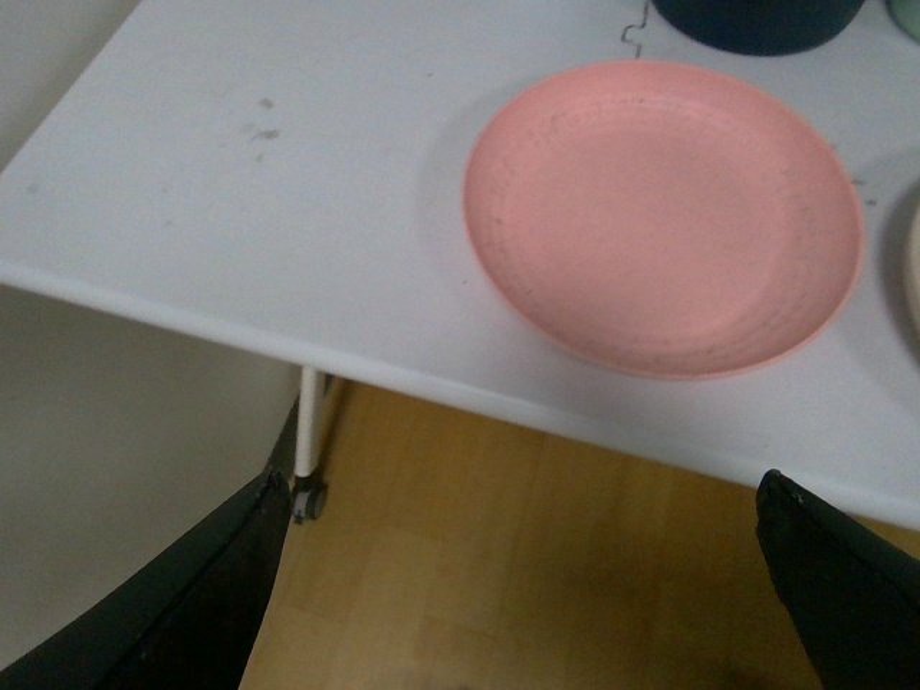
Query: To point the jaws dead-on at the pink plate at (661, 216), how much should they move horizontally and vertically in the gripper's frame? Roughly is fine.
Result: right 118 mm, then down 35 mm
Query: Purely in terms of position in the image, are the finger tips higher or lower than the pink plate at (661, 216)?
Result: lower
